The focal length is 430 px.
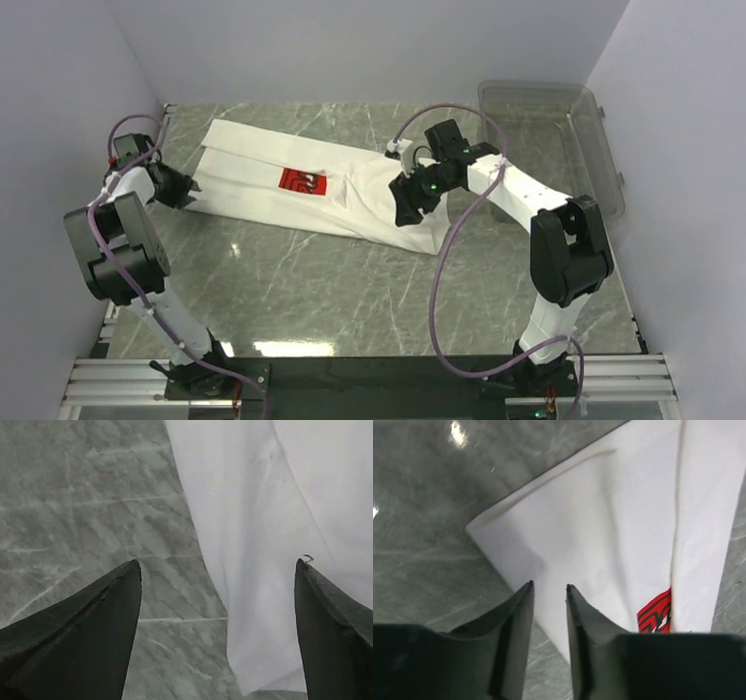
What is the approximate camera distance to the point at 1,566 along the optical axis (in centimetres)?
31.2

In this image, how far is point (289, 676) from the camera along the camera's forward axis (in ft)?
0.762

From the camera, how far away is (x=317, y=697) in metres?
0.109

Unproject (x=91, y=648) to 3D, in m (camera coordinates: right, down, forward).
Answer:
(-0.022, 0.020, 0.103)

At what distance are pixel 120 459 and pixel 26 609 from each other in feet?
0.439

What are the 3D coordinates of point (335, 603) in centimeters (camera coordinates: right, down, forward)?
(3.6, 1.1, 10.1)

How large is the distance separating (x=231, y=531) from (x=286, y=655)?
7.2cm

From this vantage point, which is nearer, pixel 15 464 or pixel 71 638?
pixel 71 638

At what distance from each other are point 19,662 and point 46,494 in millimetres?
224

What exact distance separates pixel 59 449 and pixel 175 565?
10.1 cm

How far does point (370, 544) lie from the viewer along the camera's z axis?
19.9cm

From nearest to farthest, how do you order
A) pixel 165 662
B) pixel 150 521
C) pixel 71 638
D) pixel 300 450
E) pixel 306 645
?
pixel 71 638
pixel 306 645
pixel 300 450
pixel 150 521
pixel 165 662

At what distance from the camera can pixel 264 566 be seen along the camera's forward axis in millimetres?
211

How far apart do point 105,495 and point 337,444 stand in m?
0.139

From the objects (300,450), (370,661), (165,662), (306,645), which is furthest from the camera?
(165,662)

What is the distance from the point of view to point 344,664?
0.081 m

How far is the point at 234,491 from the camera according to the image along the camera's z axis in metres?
0.198

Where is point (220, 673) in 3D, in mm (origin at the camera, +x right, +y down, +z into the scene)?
(21, 68, 265)

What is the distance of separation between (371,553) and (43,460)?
0.201 meters

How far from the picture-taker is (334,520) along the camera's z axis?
20.1 centimetres

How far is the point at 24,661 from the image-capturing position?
74mm

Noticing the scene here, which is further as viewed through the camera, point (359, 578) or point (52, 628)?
point (359, 578)
